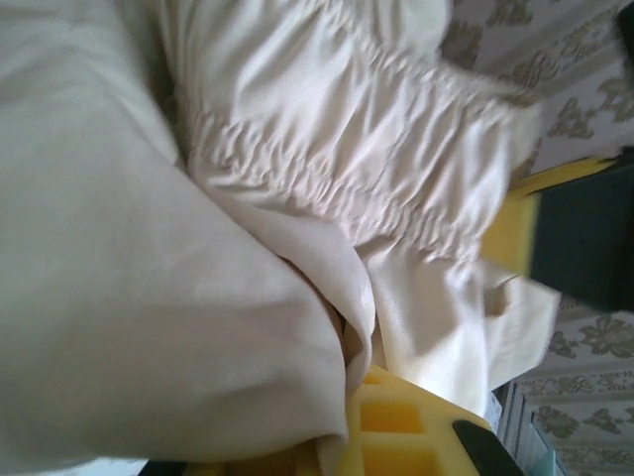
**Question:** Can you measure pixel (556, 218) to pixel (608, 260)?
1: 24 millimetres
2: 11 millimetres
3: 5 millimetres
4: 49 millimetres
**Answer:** 1

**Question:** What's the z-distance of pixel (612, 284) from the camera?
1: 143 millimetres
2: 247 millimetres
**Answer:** 1

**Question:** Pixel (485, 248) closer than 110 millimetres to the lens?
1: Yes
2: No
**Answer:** 2

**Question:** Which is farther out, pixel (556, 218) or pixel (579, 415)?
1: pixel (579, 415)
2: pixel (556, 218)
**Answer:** 1

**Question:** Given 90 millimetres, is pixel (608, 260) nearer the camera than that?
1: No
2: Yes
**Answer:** 1

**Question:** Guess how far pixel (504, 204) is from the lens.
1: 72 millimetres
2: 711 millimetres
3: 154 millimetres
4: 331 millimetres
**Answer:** 3

